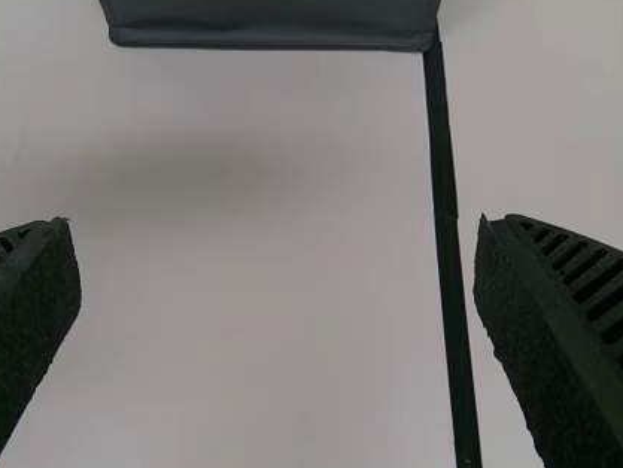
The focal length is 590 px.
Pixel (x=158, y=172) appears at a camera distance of 0.479 metres.
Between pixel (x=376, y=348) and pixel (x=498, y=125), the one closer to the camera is pixel (x=376, y=348).
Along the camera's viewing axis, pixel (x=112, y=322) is 0.434 metres out.
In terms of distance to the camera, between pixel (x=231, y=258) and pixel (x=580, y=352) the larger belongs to pixel (x=231, y=258).
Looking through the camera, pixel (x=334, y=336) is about 0.431 metres away.
